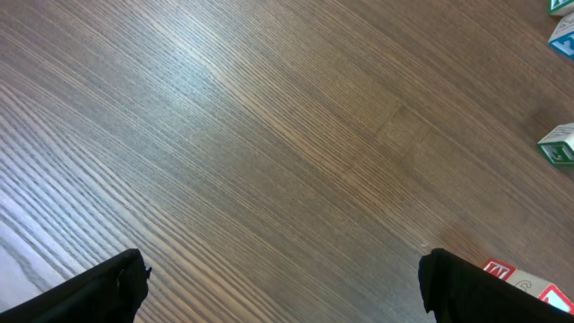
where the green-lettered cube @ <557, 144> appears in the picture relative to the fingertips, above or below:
above
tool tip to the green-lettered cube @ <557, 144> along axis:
181mm
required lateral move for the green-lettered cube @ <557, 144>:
right
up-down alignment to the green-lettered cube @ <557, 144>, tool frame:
32mm down
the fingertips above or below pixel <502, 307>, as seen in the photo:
above
